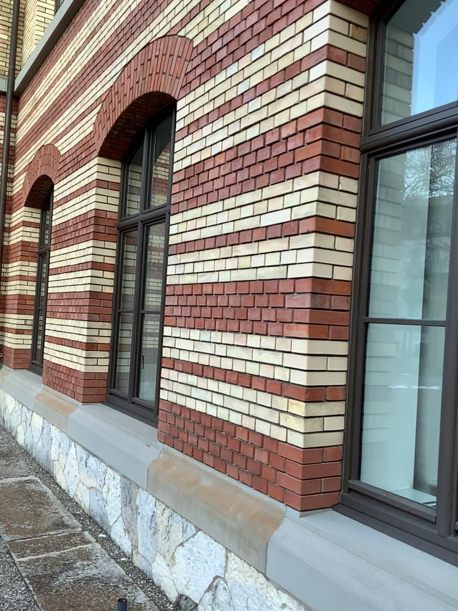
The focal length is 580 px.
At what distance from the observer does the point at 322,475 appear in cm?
263

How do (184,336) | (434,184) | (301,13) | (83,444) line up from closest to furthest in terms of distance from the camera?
(301,13) → (434,184) → (184,336) → (83,444)

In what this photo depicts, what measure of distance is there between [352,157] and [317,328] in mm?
817

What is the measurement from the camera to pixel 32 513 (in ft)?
14.8

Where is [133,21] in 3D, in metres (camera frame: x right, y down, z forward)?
(-0.81, -2.40, 4.87)

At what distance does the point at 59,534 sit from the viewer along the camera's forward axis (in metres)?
4.18

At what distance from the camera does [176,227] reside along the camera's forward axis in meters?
3.79

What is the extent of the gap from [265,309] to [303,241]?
1.37 feet

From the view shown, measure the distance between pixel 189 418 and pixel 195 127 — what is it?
1.85 metres

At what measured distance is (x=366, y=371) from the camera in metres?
2.92

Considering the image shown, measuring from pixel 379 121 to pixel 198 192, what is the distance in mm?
1204

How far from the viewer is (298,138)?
2.78 m

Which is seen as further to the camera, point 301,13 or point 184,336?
point 184,336

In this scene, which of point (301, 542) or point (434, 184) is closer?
point (301, 542)

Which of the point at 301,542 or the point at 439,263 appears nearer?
the point at 301,542

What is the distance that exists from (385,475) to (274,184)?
1.60m

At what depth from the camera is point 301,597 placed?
7.85 ft

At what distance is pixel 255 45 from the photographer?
10.4ft

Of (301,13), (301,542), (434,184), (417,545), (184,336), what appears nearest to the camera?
(417,545)

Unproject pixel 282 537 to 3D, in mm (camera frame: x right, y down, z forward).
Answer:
(234, 1022, 2533)

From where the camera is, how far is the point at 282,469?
273 centimetres

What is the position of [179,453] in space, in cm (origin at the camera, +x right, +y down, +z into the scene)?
(-32, 95, 368)

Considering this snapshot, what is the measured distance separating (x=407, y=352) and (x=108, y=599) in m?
2.18
